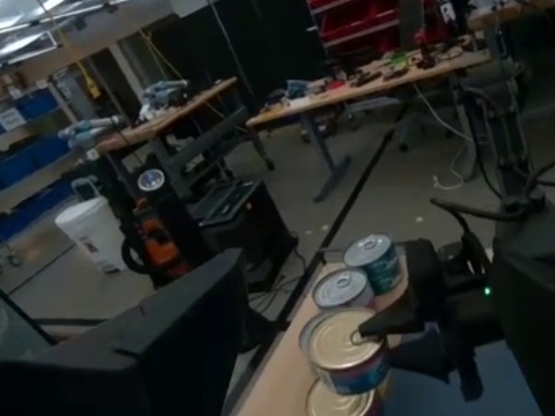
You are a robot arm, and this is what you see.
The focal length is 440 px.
The gripper's maximum opening is 1 inch. Is the tin at pixel [369, 254] narrow enough to go between the fingers?
No.
If the lid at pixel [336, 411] were slid to the tin at pixel [369, 254], which way would it move in the image, down or up?
Up.
Does the tin at pixel [369, 254] have to move left or right to be centred horizontally in the picture?
Left.
